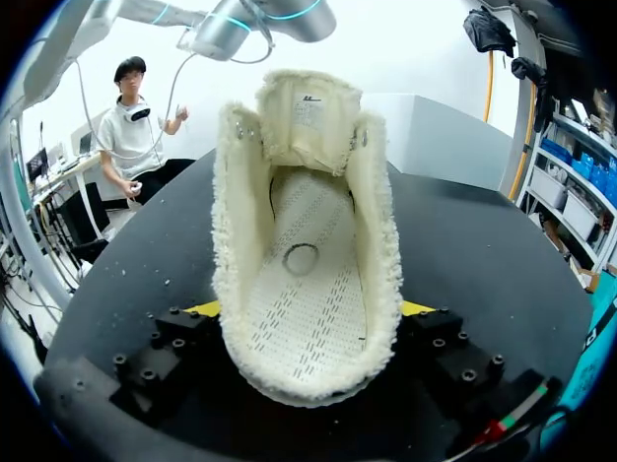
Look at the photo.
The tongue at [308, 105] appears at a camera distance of 5 inches.
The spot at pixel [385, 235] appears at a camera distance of 4 inches.
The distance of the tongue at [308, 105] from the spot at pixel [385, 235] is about 5 inches.
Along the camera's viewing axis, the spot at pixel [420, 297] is 5 inches out.
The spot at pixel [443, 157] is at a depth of 12 inches.
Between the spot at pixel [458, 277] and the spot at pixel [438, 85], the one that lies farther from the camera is the spot at pixel [438, 85].
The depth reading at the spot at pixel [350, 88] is 4 inches.
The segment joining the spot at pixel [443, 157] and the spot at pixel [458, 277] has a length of 10 inches.
